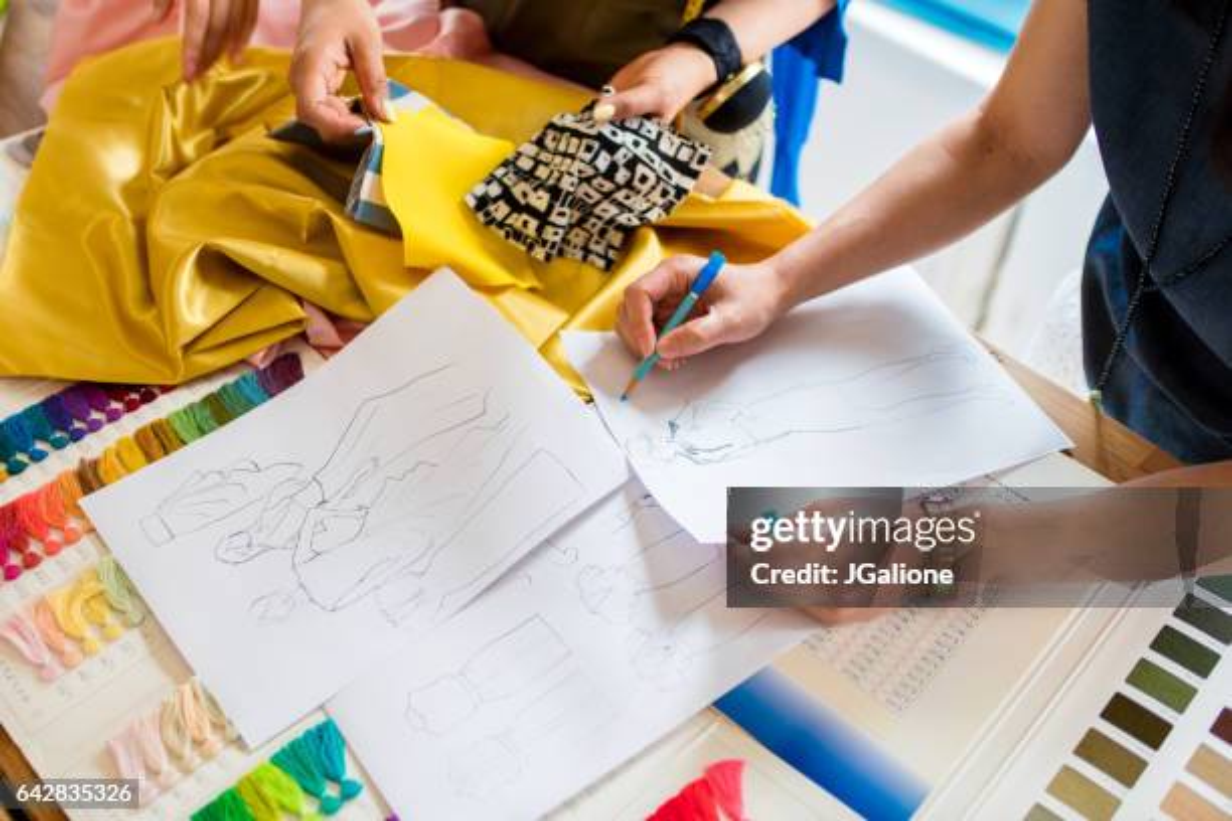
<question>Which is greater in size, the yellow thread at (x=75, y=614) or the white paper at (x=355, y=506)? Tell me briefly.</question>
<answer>my pick is the white paper</answer>
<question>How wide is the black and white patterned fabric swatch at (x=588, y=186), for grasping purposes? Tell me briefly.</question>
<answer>0.109 m or so.</answer>
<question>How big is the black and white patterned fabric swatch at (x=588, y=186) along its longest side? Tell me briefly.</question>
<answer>Probably 0.166 m.</answer>
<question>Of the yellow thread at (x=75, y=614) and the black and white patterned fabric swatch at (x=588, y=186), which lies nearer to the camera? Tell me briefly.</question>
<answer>The yellow thread is the nearer one.</answer>
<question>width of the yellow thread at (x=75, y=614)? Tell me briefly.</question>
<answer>Probably around 0.017 m.</answer>
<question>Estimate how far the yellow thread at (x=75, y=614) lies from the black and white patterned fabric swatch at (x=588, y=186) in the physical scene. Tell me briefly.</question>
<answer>My estimate is 0.439 m.</answer>
